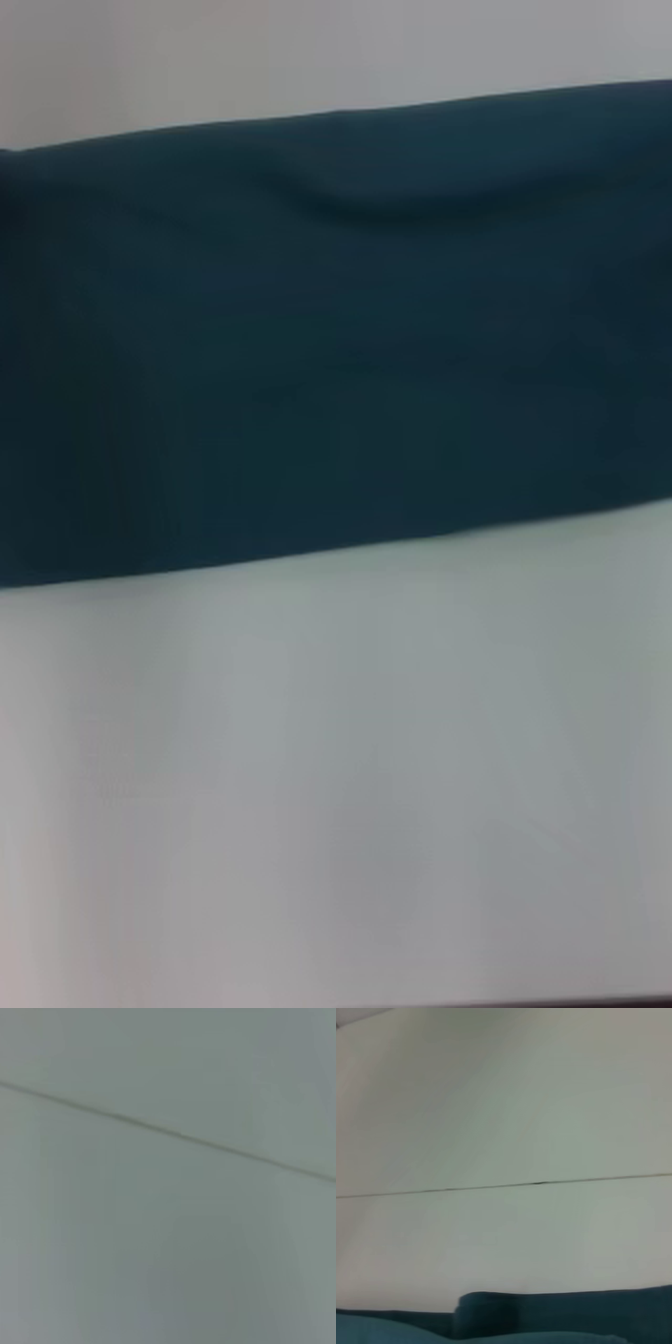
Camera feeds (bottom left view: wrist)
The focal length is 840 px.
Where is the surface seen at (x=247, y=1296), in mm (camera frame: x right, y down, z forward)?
(31, 47, 329)

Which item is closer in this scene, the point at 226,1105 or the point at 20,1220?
the point at 20,1220

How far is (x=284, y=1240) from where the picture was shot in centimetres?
36.1

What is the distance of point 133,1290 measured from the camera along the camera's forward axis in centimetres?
30.1

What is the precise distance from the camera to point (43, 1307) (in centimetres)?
27.8

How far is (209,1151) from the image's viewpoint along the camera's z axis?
1.219 feet

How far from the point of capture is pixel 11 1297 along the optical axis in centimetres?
27.3

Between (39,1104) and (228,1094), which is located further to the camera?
(228,1094)

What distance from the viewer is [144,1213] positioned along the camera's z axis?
328 mm

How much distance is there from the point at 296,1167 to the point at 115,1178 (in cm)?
10.4

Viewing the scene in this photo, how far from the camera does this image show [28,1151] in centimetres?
31.6

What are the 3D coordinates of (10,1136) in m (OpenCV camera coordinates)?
(-0.060, -0.015, 0.317)

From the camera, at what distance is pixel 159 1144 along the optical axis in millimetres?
358

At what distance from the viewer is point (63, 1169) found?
1.050 feet

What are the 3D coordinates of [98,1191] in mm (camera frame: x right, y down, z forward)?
(-27, 6, 322)

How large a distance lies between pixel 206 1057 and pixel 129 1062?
0.05m

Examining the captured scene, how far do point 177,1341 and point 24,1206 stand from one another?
0.240 feet

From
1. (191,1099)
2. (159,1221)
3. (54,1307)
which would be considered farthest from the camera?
(191,1099)

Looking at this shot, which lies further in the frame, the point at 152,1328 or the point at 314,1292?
the point at 314,1292

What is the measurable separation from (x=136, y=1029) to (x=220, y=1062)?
47mm

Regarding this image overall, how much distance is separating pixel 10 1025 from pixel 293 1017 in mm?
187

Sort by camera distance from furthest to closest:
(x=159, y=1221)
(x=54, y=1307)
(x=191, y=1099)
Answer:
(x=191, y=1099), (x=159, y=1221), (x=54, y=1307)

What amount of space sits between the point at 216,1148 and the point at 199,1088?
3.5 centimetres
